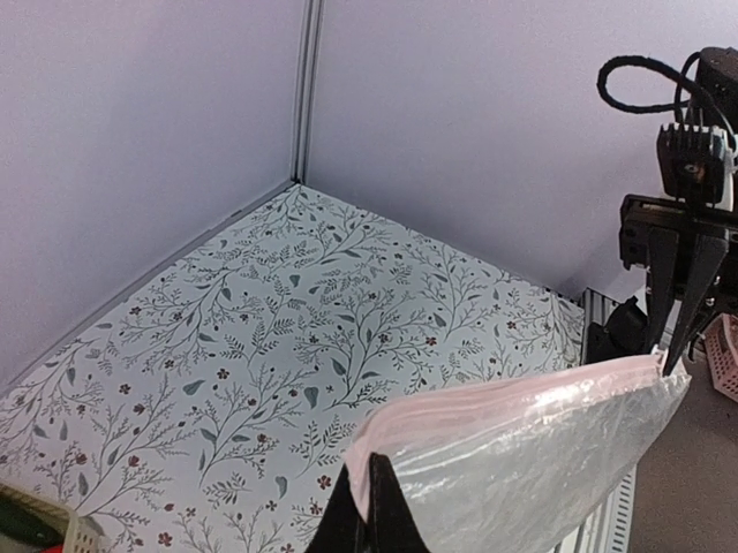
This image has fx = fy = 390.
Assess if pixel (175, 331) is at a larger distance from the camera than pixel (50, 242).
Answer: Yep.
Quick one: pixel (399, 219) nearer the lens than pixel (145, 339)?
Answer: Nope.
Estimate the camera's range to pixel (349, 280). Round it.
Answer: ~27 inches.
